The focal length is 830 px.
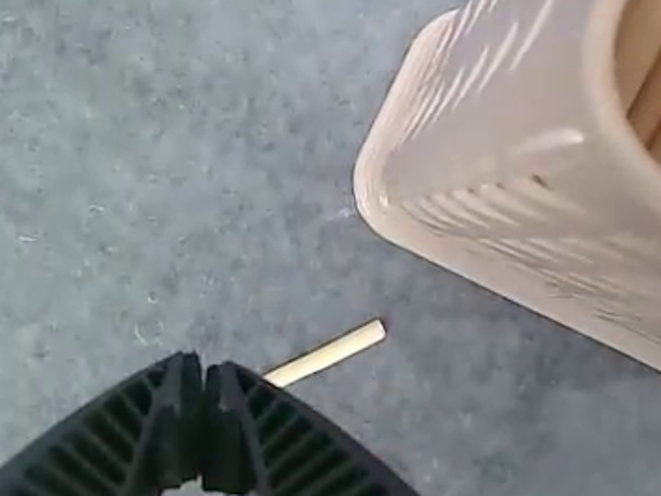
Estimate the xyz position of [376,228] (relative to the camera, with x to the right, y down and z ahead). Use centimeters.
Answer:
(1.4, -0.6, 24.8)

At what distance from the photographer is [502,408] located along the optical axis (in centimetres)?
25.2

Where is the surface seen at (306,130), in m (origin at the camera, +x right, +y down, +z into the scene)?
(-0.007, -0.035, 0.247)

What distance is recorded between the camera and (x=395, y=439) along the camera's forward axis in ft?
0.81

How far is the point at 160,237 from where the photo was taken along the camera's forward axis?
0.24 metres

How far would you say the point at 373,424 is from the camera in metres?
0.25

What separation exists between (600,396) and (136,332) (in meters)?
0.14

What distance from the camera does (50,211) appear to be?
23.9 cm

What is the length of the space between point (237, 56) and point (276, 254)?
0.196ft

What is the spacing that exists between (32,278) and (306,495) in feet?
0.53

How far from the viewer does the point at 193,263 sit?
0.798 ft

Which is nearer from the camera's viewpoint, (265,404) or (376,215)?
(265,404)

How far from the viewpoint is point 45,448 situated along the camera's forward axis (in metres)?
0.10

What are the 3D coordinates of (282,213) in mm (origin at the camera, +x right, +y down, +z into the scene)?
(-14, -10, 246)

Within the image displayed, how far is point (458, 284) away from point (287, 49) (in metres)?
0.09

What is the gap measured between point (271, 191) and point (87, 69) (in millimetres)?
65

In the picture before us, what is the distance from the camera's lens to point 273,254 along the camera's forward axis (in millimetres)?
246

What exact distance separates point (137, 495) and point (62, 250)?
15.0 cm

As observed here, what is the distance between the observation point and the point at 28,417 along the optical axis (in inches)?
9.34
